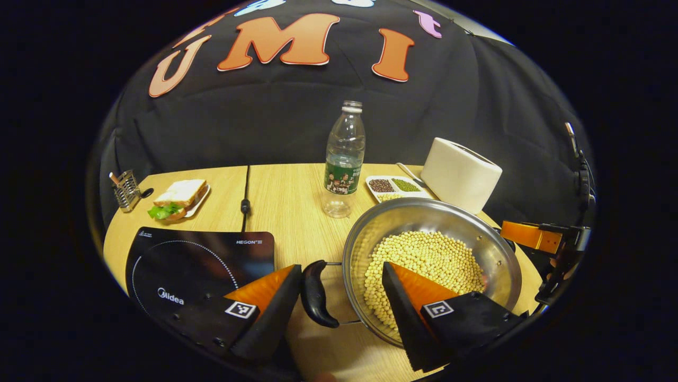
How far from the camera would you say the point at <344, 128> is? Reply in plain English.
From the viewpoint of this photo, the point at <344, 128> is 24.4 centimeters away.
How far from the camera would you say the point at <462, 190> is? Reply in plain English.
From the viewpoint of this photo, the point at <462, 190> is 33.4 centimeters away.
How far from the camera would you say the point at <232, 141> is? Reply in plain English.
From the viewpoint of this photo, the point at <232, 141> is 42.9 centimeters away.
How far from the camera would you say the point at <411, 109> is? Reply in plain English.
From the viewpoint of this photo, the point at <411, 109> is 52.7 centimeters away.
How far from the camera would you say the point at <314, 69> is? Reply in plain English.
From the viewpoint of this photo, the point at <314, 69> is 34.5 centimeters away.
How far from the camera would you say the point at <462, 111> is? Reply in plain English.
From the viewpoint of this photo, the point at <462, 111> is 58.0 centimeters away.
